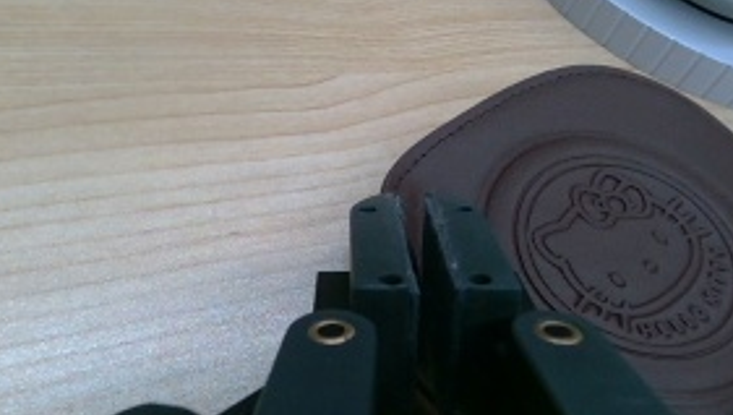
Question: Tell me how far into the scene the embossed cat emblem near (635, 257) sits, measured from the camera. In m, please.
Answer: 0.117 meters from the camera.

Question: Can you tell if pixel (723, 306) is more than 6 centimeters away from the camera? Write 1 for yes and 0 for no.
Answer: 1

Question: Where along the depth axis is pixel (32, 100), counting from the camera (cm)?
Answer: Close to 13.9 centimeters.

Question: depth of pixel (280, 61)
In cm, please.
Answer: It's roughly 17.0 centimeters from the lens.

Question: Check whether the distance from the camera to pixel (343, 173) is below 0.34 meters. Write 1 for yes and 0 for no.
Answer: 1

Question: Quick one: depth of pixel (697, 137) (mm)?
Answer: That's 146 millimeters.

